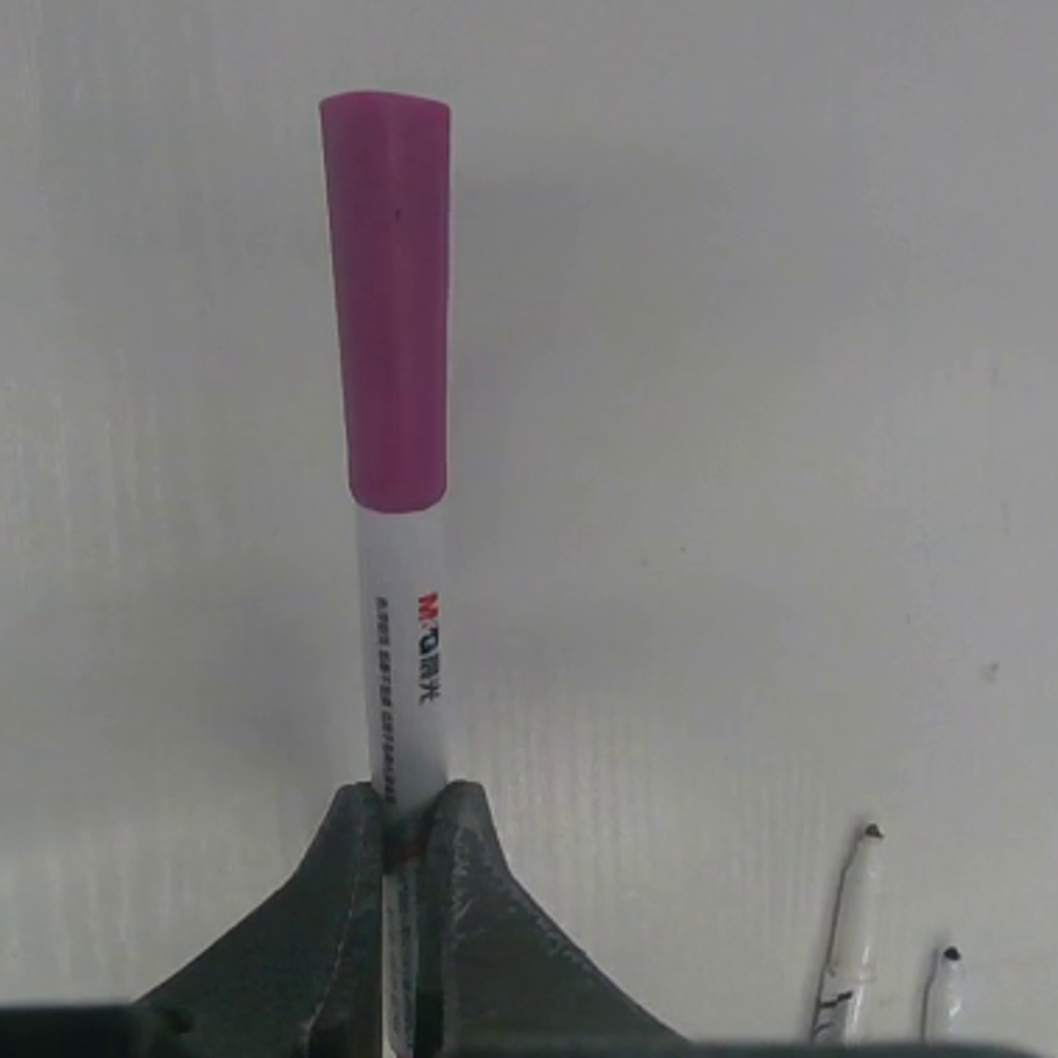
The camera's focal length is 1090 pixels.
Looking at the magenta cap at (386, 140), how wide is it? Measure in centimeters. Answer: around 1.1 cm
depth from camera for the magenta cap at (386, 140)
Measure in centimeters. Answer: around 9.6 cm
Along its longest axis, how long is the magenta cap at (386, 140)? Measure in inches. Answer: around 1.6 in
